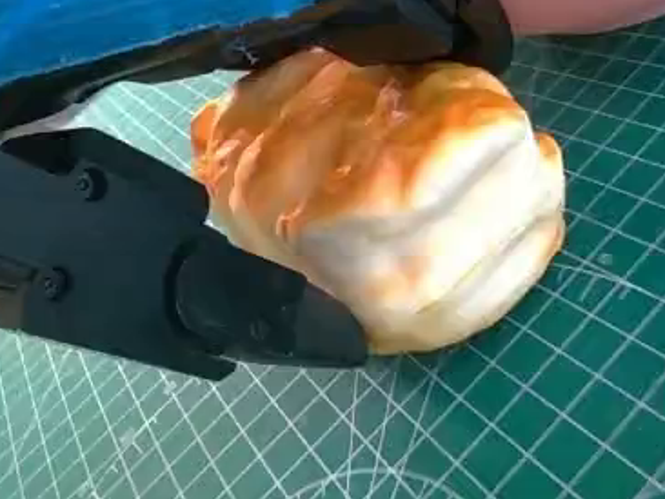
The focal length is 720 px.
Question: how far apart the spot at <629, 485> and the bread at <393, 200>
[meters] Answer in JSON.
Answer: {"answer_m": 0.059}

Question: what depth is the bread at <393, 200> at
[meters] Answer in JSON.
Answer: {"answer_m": 0.121}

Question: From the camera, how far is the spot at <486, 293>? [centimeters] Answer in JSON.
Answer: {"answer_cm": 13.3}

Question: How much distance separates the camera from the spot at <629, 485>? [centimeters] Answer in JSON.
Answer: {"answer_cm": 11.1}

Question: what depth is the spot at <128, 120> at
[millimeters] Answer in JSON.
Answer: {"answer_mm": 336}

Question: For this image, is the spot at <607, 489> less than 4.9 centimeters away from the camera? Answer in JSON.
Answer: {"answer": false}

